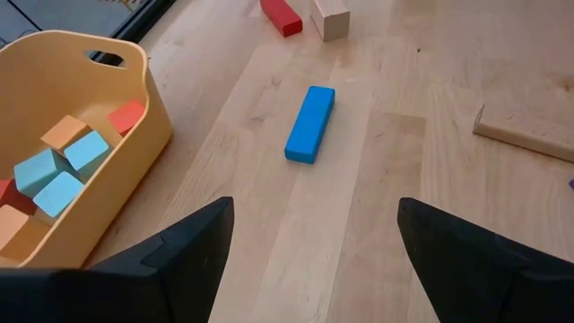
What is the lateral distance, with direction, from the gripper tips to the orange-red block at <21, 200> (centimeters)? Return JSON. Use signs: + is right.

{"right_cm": -22.5}

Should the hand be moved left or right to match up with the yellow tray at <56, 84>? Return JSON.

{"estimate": "left"}

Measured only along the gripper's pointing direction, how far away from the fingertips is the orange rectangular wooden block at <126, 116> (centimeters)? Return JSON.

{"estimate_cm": 15.2}

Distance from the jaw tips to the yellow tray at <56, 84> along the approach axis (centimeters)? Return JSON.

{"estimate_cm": 18.6}

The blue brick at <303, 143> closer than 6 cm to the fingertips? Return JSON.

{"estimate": false}

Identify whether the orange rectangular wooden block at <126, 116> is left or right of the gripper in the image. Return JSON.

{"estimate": "left"}

